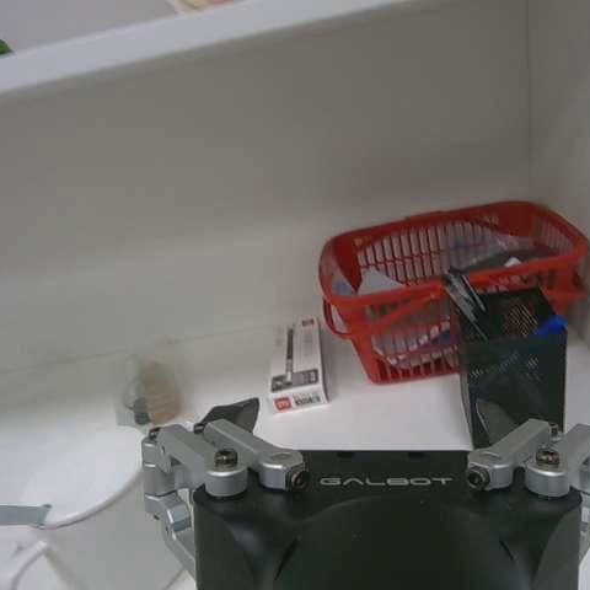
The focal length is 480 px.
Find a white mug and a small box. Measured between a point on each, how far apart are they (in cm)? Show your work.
White mug: pixel (98, 540), depth ≈ 29.8 cm
Small box: pixel (295, 365), depth ≈ 51.3 cm
Difference across the image ≈ 12.9 cm
Depth difference = 51.3 - 29.8 = 21.5 cm
Straight-line distance = √(difference across the image² + depth difference²) = √(12.9² + 21.5²) = 25.1 cm
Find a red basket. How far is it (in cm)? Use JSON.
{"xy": [398, 328], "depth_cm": 44.4}
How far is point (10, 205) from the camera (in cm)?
56.5
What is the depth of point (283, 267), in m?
0.60
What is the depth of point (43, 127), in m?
0.52
